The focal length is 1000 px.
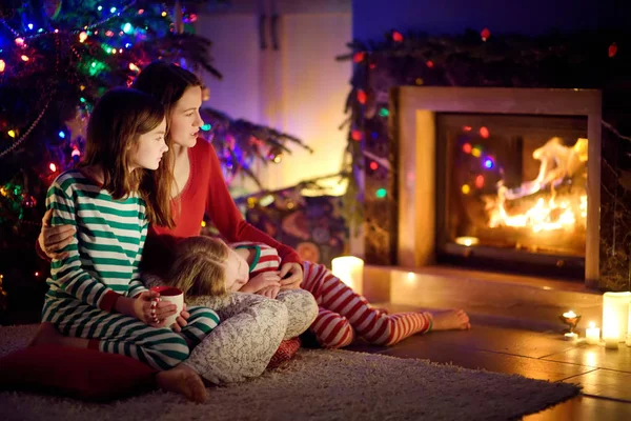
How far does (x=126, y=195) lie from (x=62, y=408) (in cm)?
70

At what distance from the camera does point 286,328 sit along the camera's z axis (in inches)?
128

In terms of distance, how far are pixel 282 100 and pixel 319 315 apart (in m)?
2.02

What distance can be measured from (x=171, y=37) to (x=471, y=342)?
70.0 inches

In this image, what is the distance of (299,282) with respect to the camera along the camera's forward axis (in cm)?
354

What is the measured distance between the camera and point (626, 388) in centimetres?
309

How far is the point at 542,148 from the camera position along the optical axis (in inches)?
170

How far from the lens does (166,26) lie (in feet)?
14.4

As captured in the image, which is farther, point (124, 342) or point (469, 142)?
point (469, 142)

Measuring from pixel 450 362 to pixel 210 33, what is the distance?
9.15 ft

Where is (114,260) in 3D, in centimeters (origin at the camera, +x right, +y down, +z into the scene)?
(-62, 15, 307)

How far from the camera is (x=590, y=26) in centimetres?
391

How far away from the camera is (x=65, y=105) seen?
391 cm

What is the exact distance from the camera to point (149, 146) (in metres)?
3.10

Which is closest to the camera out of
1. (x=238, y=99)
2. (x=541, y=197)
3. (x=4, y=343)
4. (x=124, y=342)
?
(x=124, y=342)

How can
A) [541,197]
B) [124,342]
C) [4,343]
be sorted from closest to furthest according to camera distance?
[124,342] → [4,343] → [541,197]

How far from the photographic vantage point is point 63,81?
153 inches

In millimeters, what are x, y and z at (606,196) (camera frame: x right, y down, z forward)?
(1146, -56, 3961)

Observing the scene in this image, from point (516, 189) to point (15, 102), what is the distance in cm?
216

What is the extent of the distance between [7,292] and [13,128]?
0.71 meters

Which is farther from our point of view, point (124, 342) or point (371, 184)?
point (371, 184)

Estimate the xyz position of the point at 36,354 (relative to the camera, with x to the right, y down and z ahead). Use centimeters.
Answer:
(-82, 42, 295)
